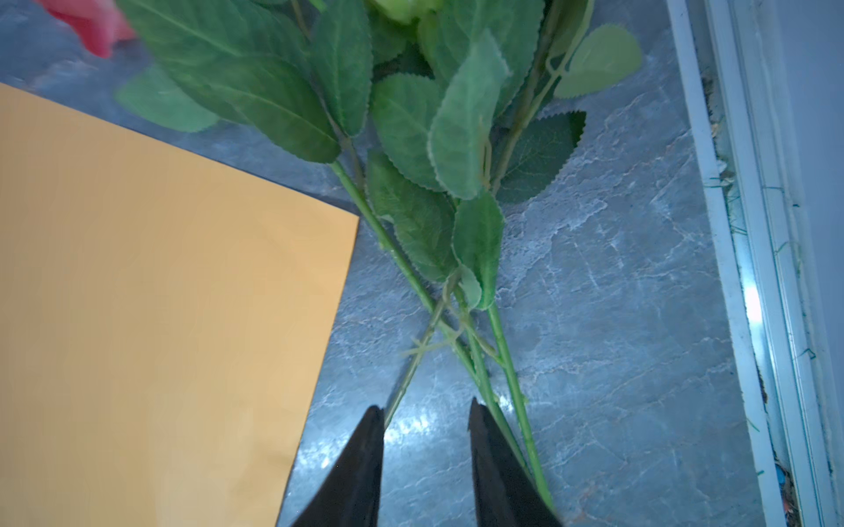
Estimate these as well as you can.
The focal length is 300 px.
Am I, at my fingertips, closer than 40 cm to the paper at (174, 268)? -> Yes.
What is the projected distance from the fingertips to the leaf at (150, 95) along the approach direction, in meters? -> 0.095
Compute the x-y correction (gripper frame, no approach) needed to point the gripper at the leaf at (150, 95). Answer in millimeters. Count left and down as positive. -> 127, -87
